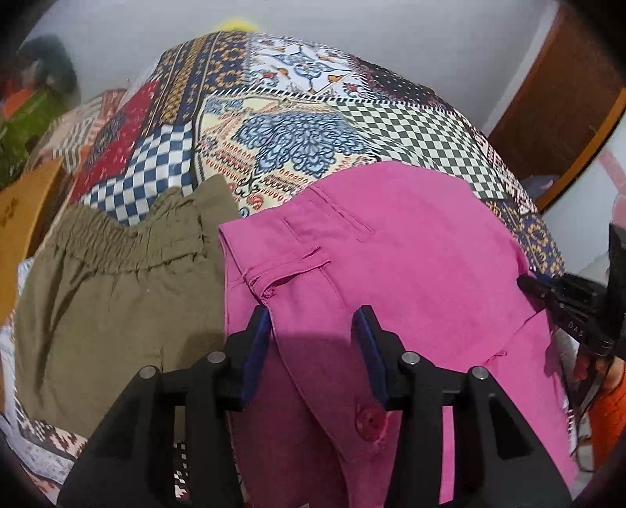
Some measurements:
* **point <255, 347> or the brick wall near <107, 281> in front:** not in the image
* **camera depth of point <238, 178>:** 0.200 m
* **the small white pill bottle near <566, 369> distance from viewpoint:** small white pill bottle not found
